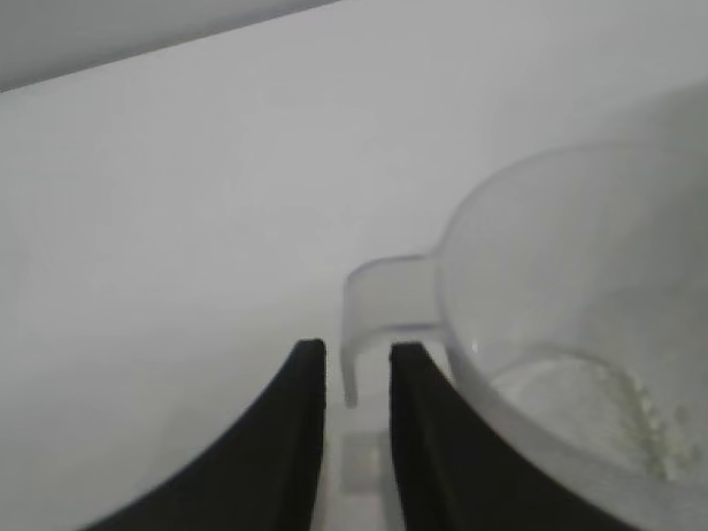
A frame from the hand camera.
The range from the camera to the spot at pixel (x=264, y=17) is 35.4 centimetres.
Relative to the camera, the spot at pixel (x=561, y=308) sits at a depth of 18.4 centimetres.
From the spot at pixel (x=502, y=470) to the spot at pixel (x=654, y=166) it is 18.2 centimetres.
